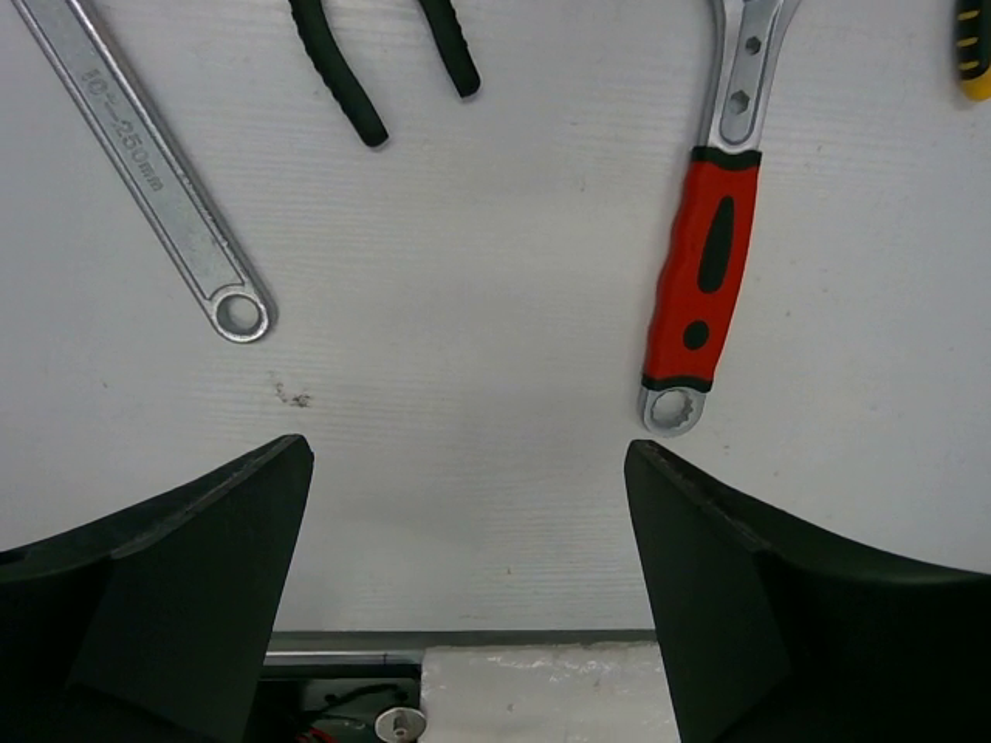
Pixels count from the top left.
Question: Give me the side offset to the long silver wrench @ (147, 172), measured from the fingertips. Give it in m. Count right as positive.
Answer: -0.128

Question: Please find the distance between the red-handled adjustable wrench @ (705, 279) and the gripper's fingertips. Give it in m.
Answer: 0.160

